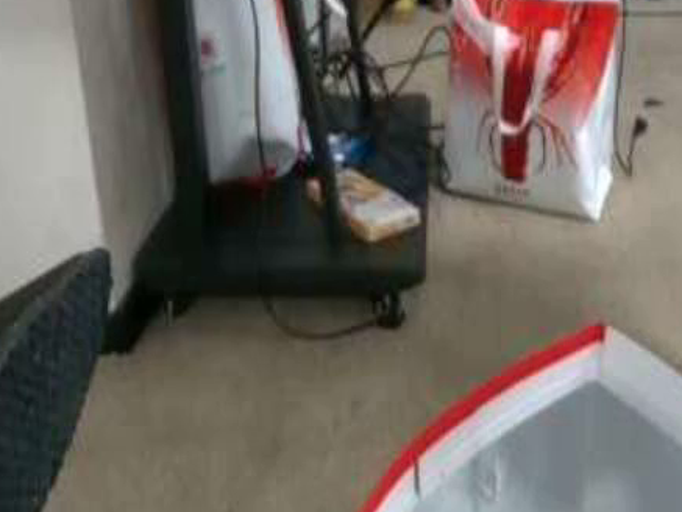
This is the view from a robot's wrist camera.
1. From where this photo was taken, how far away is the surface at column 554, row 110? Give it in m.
It's about 1.227 m away.
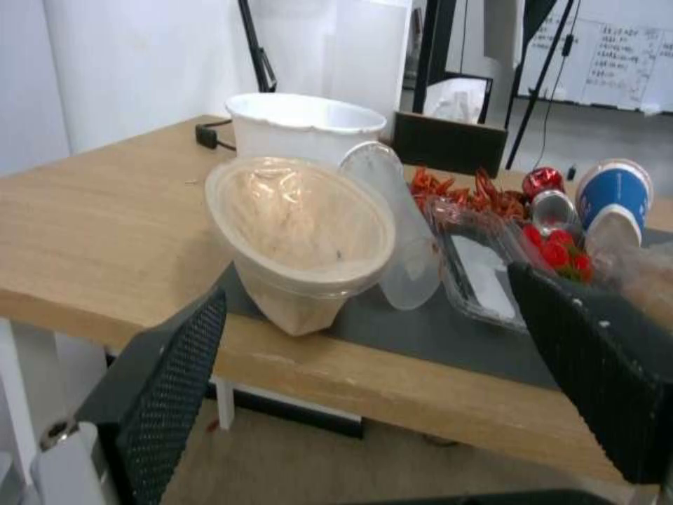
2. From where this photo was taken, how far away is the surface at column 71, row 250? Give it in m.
It's about 0.306 m away.
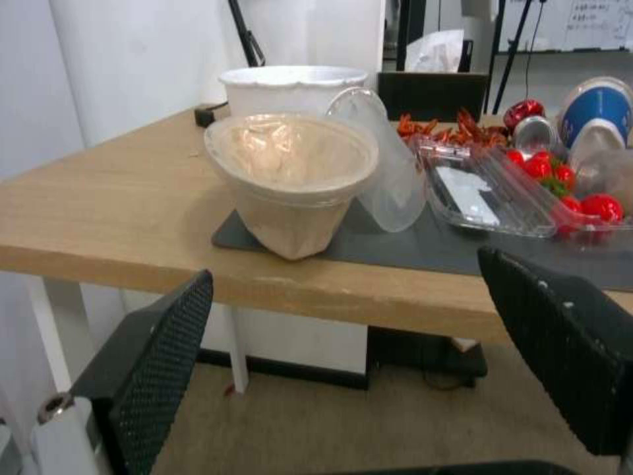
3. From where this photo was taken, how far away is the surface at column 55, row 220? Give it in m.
It's about 0.319 m away.
